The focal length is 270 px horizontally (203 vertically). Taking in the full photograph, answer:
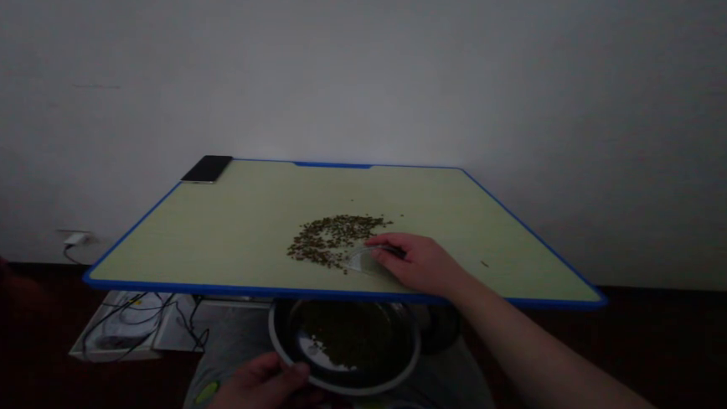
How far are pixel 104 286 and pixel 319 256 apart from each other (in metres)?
0.272

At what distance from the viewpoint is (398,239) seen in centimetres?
34.7

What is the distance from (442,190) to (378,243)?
0.297 metres

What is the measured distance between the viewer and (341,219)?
1.462 feet

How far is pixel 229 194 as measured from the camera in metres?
0.465

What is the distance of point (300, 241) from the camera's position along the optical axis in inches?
15.24

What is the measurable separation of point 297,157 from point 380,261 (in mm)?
425

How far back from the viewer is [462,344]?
1.395 feet

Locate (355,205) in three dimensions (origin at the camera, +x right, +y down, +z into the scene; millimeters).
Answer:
(-17, 1, 501)

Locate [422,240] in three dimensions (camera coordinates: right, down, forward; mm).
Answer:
(68, 57, 344)

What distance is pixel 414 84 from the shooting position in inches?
25.26

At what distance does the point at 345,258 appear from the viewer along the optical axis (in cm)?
37.2

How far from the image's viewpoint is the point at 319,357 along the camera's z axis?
0.318 m

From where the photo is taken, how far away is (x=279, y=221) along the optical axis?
42.0 cm

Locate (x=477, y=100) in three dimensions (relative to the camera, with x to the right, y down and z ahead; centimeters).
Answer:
(25.0, -31.5, 66.4)
